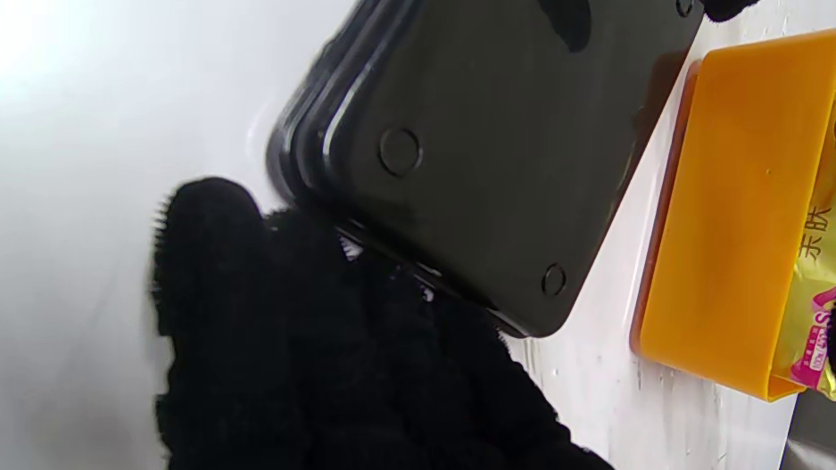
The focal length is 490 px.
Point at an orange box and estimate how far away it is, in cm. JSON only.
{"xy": [768, 84], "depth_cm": 21.5}
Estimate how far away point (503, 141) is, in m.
0.12
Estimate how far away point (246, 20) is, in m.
0.11
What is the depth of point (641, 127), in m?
0.16
